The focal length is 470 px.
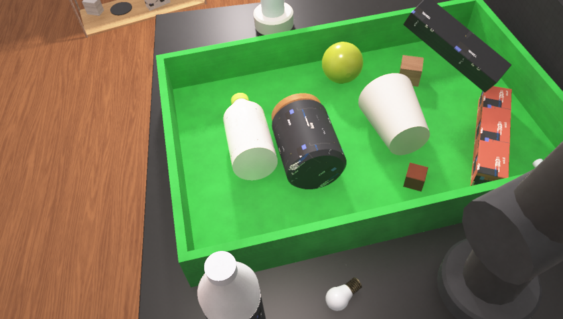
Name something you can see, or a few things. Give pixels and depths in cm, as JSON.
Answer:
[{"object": "jar", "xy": [307, 142], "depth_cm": 66.0}, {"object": "bulb", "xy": [342, 294], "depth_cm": 58.9}, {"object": "block", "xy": [415, 177], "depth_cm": 68.9}, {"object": "cup", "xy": [395, 113], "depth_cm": 70.0}]

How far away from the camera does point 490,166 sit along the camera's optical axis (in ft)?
2.23

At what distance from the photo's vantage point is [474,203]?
473 millimetres

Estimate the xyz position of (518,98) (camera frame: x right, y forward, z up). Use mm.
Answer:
(405, 810, 105)

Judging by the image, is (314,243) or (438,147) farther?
(438,147)

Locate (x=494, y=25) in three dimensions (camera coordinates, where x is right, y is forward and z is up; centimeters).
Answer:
(37.5, 83.2, 23.5)

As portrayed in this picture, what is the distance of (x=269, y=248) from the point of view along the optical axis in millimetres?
600

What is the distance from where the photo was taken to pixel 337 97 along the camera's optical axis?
2.741 feet

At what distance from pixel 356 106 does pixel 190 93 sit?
0.30m

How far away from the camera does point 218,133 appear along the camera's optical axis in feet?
2.61

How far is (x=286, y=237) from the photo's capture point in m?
0.59

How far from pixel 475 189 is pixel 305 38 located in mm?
402

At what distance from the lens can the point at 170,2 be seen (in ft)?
6.92

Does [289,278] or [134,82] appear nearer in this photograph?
[289,278]

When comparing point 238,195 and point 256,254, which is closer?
point 256,254

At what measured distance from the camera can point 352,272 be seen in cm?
63.5

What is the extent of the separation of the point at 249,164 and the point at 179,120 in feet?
0.64

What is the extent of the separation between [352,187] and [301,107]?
0.467ft
